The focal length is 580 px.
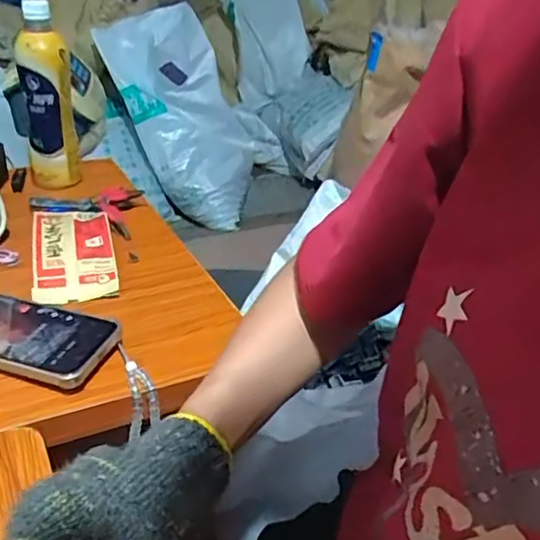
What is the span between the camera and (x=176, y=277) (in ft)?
1.939

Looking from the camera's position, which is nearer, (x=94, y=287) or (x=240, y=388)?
(x=240, y=388)

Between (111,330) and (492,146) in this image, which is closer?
(492,146)

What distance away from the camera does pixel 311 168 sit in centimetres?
216.3

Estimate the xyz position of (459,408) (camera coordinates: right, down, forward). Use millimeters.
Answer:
(69, 51, 215)

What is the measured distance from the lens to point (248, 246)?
178.9cm

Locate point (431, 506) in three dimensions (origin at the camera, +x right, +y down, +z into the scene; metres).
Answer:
(0.063, 0.092, 0.226)

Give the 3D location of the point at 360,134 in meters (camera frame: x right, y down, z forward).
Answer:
(0.231, -0.348, 1.550)

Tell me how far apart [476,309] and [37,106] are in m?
0.628

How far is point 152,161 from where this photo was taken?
1.784 meters

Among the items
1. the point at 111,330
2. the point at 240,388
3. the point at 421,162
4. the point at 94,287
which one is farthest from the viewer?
the point at 94,287

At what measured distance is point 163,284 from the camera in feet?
1.889

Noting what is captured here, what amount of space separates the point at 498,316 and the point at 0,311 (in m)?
0.422

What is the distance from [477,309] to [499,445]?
0.159 ft

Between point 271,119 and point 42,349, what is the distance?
204.2 cm

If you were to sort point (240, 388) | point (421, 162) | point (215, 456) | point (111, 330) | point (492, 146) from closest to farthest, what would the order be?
point (492, 146), point (421, 162), point (215, 456), point (240, 388), point (111, 330)

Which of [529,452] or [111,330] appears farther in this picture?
[111,330]

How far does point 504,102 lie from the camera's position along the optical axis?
214mm

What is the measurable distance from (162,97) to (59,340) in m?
1.423

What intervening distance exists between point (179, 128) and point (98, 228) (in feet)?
4.226

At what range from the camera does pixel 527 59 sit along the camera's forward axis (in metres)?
0.208

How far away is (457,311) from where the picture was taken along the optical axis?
226mm

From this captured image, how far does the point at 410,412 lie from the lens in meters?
0.286
